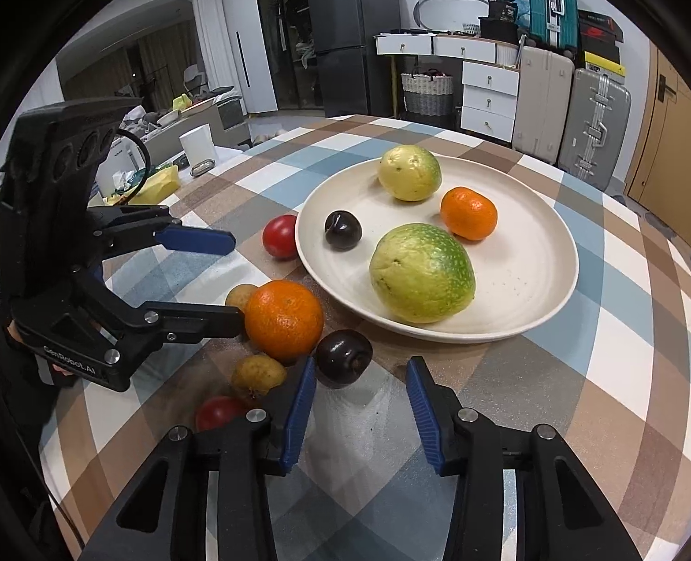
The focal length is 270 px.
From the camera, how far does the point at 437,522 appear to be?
81 millimetres

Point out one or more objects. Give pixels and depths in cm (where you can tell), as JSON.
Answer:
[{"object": "plum", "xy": [343, 357], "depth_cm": 11.9}, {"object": "fridge", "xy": [347, 51]}]

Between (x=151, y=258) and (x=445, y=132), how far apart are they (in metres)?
0.481

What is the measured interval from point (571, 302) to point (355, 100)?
246.3 cm

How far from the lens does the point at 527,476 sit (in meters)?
0.045

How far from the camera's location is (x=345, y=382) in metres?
0.125

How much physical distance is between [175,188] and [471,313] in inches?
30.85

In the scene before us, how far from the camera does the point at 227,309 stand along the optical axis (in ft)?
0.391

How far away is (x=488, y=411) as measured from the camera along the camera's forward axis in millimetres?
115

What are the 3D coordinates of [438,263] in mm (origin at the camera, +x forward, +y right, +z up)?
(120, 43, 8)

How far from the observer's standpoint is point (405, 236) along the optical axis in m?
0.131

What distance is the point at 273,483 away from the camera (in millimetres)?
105

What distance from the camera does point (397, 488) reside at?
3.84 inches

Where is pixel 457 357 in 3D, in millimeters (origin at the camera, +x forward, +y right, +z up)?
(140, 63, -43)

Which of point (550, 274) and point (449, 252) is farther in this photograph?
point (550, 274)

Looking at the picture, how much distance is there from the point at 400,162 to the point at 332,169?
12.6cm

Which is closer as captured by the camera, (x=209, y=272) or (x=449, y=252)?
(x=449, y=252)

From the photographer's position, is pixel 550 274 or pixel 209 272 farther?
pixel 209 272
